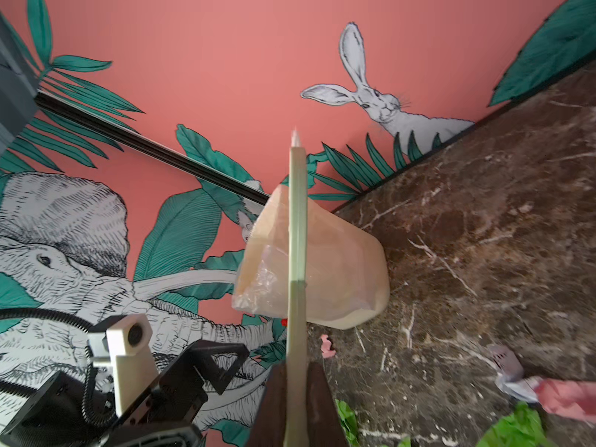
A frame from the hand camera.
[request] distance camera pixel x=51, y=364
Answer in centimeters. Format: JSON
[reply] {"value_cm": 60.9}
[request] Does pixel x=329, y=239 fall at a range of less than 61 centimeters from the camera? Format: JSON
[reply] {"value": true}
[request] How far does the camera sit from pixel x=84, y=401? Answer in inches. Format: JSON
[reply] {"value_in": 10.0}
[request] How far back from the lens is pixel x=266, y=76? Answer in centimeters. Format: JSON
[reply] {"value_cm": 53.5}
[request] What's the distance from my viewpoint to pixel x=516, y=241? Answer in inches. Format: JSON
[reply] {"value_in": 13.2}
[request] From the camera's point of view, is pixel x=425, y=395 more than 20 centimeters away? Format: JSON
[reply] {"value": true}
